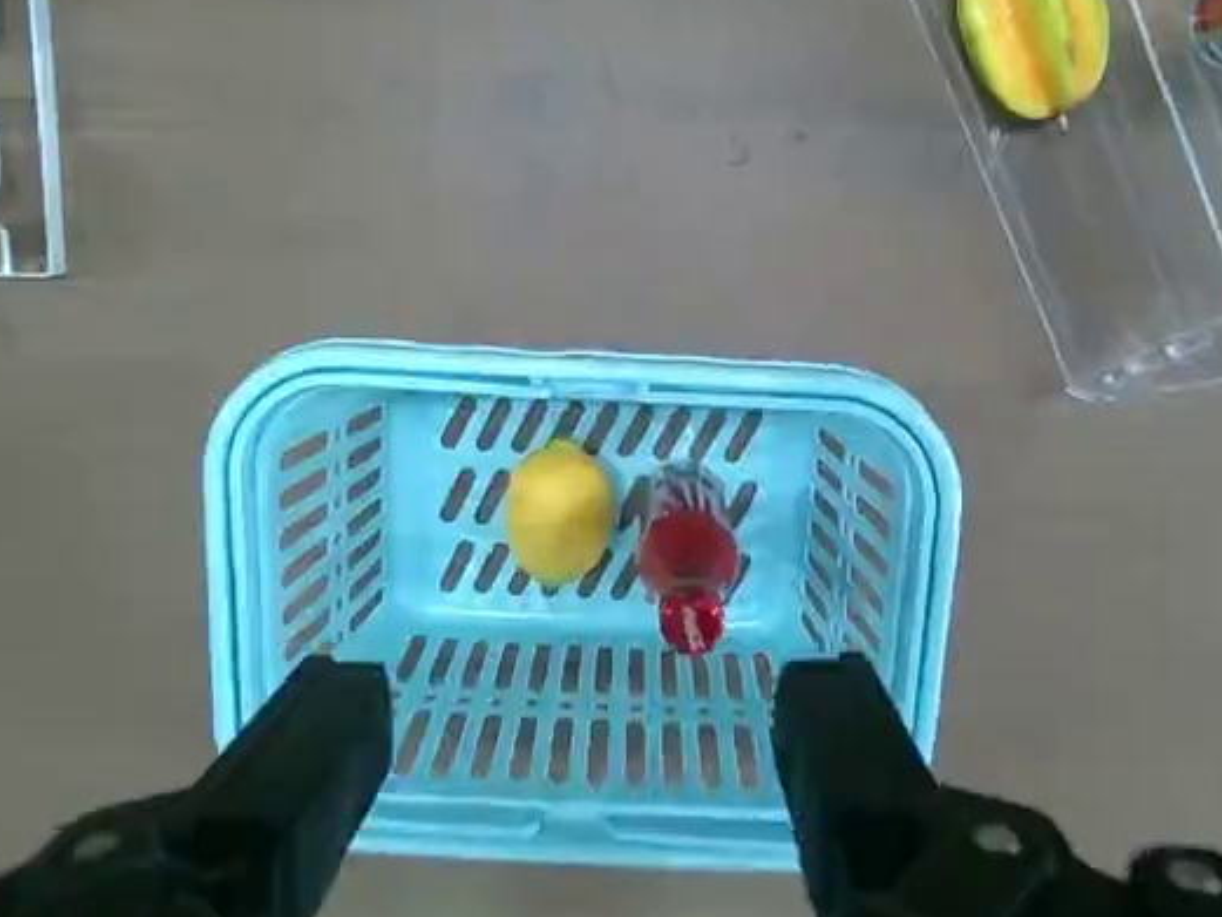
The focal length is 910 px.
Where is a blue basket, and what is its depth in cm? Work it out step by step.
Pixel: (266, 519)
Edge pixels: (205, 588), (948, 628)
Apparent span = sqrt((948 - 205)^2 + (628 - 588)^2) = 744 px
Real span ≈ 32.1 cm
Distance from the camera = focal length * real span / apparent span = 910 * 32.1 / 744 = 39.3 cm
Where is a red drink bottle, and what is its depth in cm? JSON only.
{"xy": [688, 552], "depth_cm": 42.8}
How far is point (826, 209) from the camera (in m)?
0.537
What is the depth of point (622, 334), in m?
0.550
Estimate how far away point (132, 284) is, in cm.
54.4
